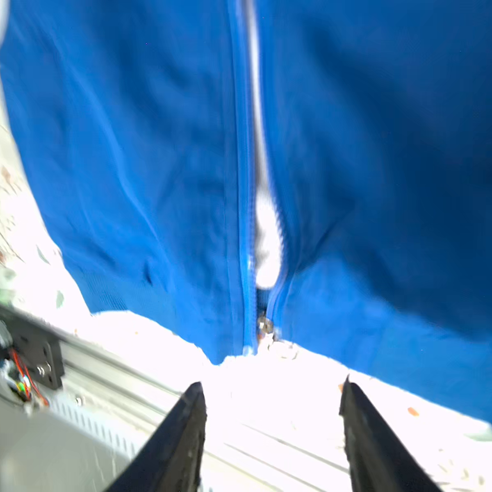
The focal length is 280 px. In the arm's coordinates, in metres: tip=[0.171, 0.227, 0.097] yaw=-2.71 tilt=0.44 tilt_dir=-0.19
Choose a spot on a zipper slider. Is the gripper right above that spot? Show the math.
Zipper slider: at (265, 327)
Going straight down, the gripper lands at: (324, 314)
Error right in the picture ≈ -0.040 m
Error up in the picture ≈ -0.021 m
Picture right, in the arm's axes = (cos(yaw), sin(yaw)) = (cos(-2.71), sin(-2.71)) = (-0.908, -0.418)
Picture up, in the arm's axes = (-sin(yaw), cos(yaw)) = (0.418, -0.908)
Move = error right · picture right + error up · picture up = -0.040 · (-0.908, -0.418) + (-0.021) · (0.418, -0.908) = (0.028, 0.036) m
Goal = tip + move = (0.171, 0.227) + (0.028, 0.036) = (0.199, 0.263) m
Distance to move = √(0.028² + 0.036²) = 0.046 m
Lined up (within 0.02 m)? 0.046 ≥ 0.02, so no
